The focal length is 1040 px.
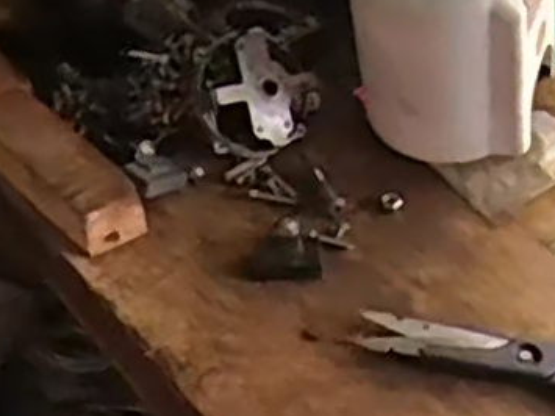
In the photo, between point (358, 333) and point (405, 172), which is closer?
point (358, 333)

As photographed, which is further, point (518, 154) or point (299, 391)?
point (518, 154)

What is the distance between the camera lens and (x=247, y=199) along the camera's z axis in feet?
2.122

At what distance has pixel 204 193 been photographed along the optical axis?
650mm

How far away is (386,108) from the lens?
2.161 ft

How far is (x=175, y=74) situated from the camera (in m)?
0.661

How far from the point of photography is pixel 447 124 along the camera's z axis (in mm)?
641

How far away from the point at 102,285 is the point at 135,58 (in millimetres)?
154

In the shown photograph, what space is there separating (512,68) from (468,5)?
0.055m

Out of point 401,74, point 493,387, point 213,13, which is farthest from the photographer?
point 213,13

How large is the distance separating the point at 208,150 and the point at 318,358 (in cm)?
17.3

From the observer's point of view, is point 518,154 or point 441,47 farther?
point 518,154

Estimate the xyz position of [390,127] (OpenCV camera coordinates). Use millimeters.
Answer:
(73, -52, 672)

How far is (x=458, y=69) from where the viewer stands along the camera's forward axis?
0.602 meters

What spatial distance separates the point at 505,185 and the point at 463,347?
141 millimetres

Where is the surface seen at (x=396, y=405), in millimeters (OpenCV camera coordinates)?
(62, 103, 533)

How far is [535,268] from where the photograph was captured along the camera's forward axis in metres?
0.607

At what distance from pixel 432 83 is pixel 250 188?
0.420 feet

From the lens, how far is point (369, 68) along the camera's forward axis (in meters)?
0.652

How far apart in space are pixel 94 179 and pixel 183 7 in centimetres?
16.6

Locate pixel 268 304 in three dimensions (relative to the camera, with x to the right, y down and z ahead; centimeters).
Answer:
(-0.5, 5.4, 58.0)

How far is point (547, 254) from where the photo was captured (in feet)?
2.024

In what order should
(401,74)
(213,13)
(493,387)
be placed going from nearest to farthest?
(493,387), (401,74), (213,13)
